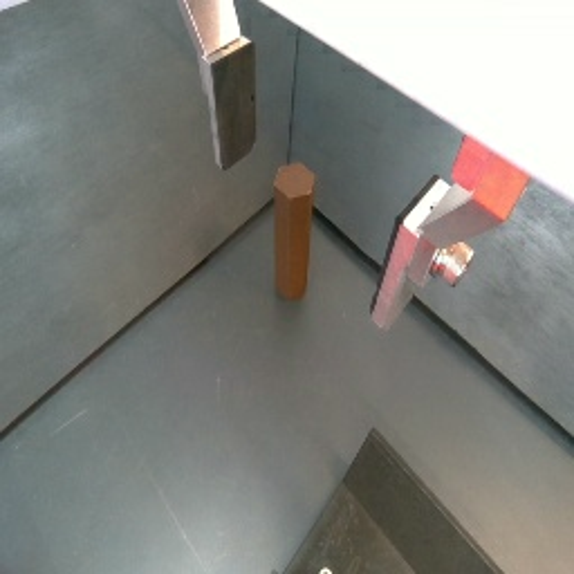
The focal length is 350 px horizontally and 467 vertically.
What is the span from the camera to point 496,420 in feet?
0.953

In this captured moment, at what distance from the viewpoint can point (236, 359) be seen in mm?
315

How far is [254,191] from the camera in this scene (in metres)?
0.386

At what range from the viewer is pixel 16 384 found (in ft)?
0.920

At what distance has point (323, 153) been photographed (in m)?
0.384

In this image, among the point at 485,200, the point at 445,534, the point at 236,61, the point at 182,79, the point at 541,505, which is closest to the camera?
the point at 485,200

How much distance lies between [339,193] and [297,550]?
0.254 metres

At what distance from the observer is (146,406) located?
29.5cm

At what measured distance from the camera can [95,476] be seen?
26.8 centimetres

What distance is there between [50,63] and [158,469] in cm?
26.1

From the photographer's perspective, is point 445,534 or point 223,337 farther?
point 223,337

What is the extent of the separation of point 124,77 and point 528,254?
0.367 meters

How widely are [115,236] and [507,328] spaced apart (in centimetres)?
34.6

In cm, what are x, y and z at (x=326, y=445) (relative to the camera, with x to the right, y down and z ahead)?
(3.7, 9.3, 28.1)

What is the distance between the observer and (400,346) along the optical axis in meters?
0.322

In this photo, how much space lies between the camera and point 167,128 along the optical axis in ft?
1.093

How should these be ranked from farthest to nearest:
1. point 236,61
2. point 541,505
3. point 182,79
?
point 182,79 > point 541,505 > point 236,61

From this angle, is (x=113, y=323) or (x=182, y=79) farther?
(x=182, y=79)

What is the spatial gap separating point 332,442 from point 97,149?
0.898 feet

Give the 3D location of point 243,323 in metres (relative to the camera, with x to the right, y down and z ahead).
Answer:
(-0.035, 0.024, 0.332)

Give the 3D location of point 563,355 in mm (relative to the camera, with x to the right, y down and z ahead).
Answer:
(226, 39, 276)

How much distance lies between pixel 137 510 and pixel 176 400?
0.068 meters

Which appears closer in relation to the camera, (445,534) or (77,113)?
(445,534)
